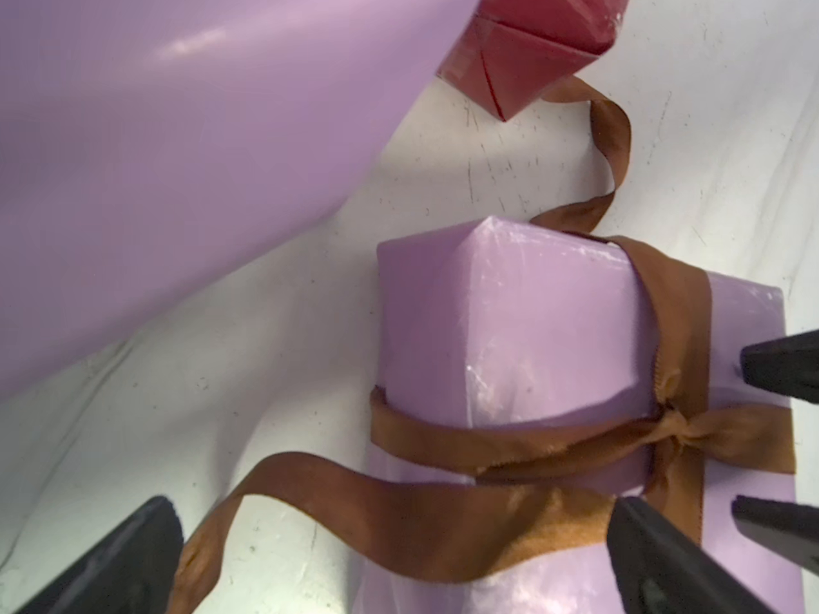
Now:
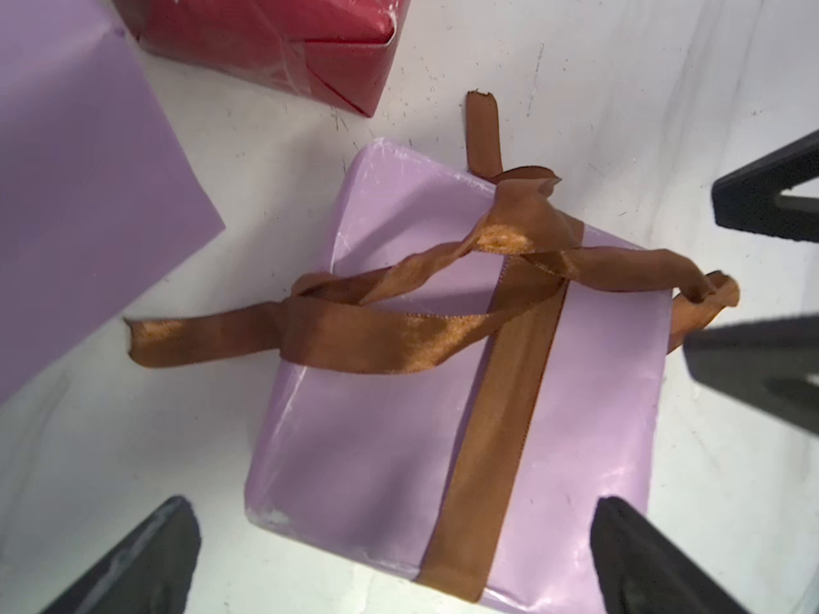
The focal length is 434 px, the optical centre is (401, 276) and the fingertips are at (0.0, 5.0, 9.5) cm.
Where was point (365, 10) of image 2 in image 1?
[590, 11]
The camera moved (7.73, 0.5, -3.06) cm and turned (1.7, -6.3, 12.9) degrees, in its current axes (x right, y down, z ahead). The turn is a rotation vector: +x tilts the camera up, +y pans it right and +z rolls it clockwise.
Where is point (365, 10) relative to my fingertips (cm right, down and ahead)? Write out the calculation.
Same point in image 1: (590, 11)
Lens distortion: small
With the camera's turn undone = (590, 11) rotated by (-1.7, 6.3, -12.9) degrees = (579, -25)
Disparity in x = 579 - 365 = 214 px
Pixels from centre = 579 - 401 = 178 px
Depth = (focal length * move right - pixels from centre * move ahead) / disparity = (434 * 7.73 - 178 * (-3.06)) / 214 = (3354.82 - (-544.68)) / 214 = 3899.5 / 214 = 18.2 cm
Right of the camera ~ -1.5 cm
Down from the camera ~ -10.4 cm
Offset = (right, down, depth) - fingertips = (-1.5, -10.4, 18.2) - (0.0, 5.0, 9.5) = (-1.5, -15.4, 8.7) cm
Would closing now pinch that exact spot? no
